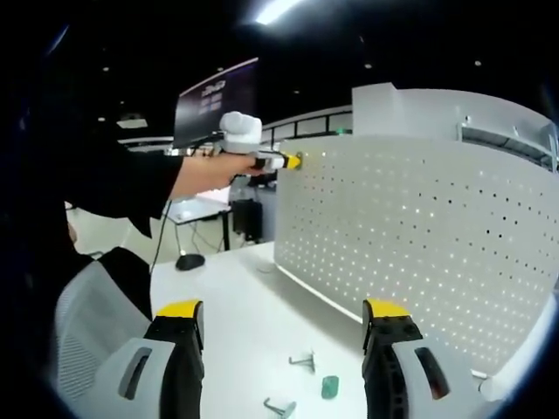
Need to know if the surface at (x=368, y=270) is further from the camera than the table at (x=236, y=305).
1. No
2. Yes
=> 1.
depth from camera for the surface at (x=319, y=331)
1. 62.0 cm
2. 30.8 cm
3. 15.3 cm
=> 2.
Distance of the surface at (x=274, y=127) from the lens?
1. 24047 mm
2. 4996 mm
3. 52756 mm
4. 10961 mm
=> 2.
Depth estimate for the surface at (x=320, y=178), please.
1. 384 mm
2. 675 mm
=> 1.
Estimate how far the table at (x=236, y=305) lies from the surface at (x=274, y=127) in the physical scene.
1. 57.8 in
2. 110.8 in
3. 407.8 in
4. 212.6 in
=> 4.
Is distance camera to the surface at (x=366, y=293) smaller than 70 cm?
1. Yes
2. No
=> 1.
